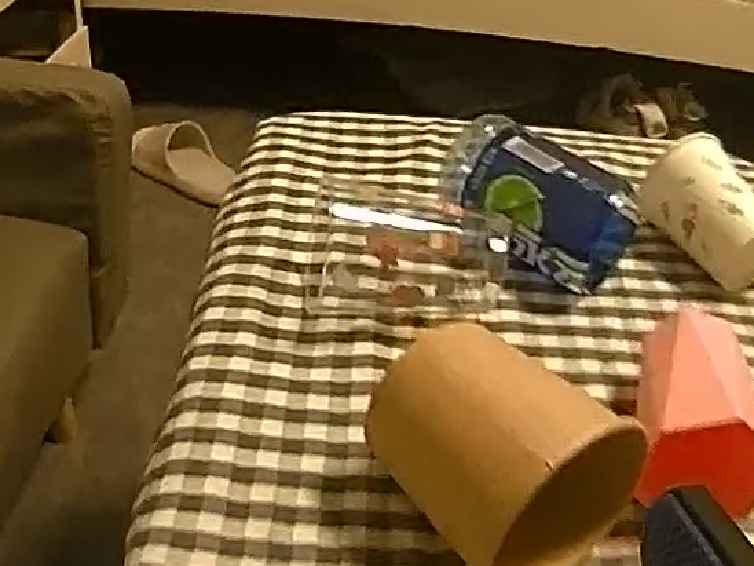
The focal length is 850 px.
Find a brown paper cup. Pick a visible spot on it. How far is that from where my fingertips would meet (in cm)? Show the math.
Where the fingertips would meet: at (302, 472), depth ≈ 13.1 cm
Brown paper cup: at (507, 455), depth ≈ 28.5 cm
Forward = object depth − fingertip depth = 28.5 − 13.1 = 15.4 cm
Right of the fingertips ≈ 7.1 cm
Down from the fingertips ≈ 3.7 cm
Straight-line distance = √(forward² + right² + down²) = √(15.4² + 7.1² + 3.7²) = 17.4 cm
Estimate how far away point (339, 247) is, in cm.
50.0
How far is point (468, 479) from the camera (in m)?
0.293
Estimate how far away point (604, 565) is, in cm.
32.9
